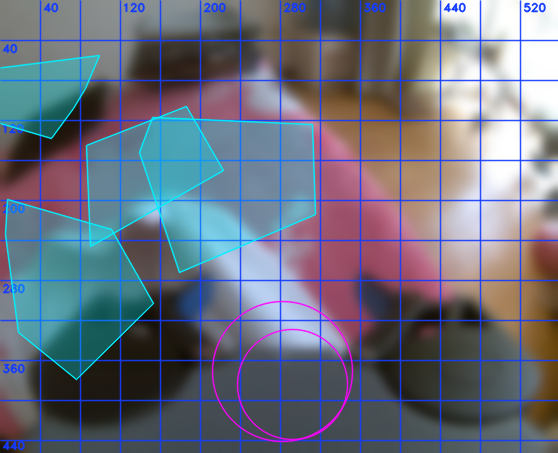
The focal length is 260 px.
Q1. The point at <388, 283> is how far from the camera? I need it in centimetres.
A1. 22.5

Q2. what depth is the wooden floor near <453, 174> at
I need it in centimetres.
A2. 107.6

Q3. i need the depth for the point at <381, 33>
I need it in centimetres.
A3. 103.0

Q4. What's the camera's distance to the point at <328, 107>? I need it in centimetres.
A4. 132.7

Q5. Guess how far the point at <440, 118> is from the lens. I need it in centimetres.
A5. 135.7

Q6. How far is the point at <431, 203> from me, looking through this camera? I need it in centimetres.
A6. 96.6

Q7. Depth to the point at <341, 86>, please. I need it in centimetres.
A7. 140.6

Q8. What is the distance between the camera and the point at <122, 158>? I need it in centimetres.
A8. 33.0

